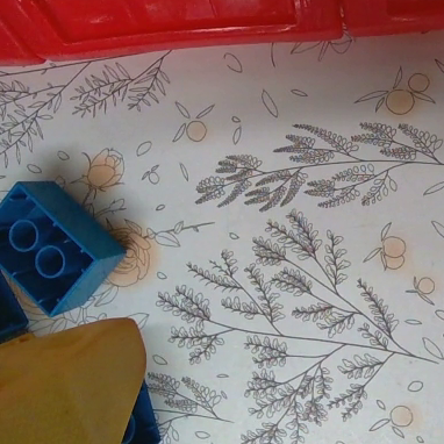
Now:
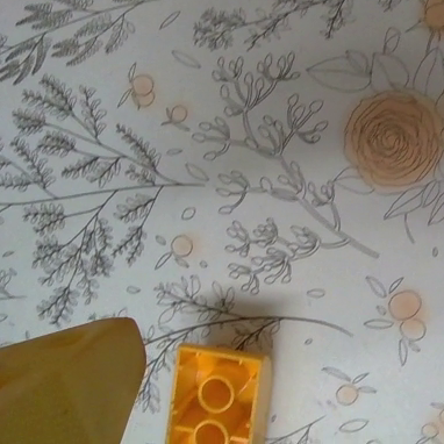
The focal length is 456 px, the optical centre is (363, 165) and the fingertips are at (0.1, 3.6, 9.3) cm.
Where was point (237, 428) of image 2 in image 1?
out of view
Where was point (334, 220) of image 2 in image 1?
out of view
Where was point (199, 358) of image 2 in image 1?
out of view
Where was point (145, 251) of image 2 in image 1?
[363, 411]
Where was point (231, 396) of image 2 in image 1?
out of view
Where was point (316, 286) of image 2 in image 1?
out of view
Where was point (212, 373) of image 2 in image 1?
out of view
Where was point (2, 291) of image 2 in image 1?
[210, 410]
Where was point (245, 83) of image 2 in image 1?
out of view
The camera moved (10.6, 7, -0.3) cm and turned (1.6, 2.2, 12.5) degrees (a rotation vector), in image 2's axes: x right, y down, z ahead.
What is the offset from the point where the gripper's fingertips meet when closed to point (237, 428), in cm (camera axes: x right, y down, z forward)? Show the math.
In image 1: out of view, so can't triangulate
Estimated depth ~ 16.7 cm
Right of the camera = (x - centre x) * depth / focal length = (237 - 363) * 16.7 / 456 = -4.6 cm
Down from the camera = (y - centre y) * depth / focal length = (428 - 165) * 16.7 / 456 = 9.6 cm
From the fingertips = (right, down, depth) - fingertips = (-4.6, 9.6, 16.7) - (0.1, 3.6, 9.3) = (-4.7, 6.0, 7.4) cm
Between the fingers? no
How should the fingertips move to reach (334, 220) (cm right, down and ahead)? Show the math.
In image 1: out of view, so can't triangulate
Estimated depth ~ 18.1 cm
Right of the camera = (x - centre x) * depth / focal length = (334 - 363) * 18.1 / 456 = -1.2 cm
Down from the camera = (y - centre y) * depth / focal length = (220 - 165) * 18.1 / 456 = 2.2 cm
From the fingertips = (right, down, depth) - fingertips = (-1.2, 2.2, 18.1) - (0.1, 3.6, 9.3) = (-1.3, -1.4, 8.8) cm
Between the fingers? no
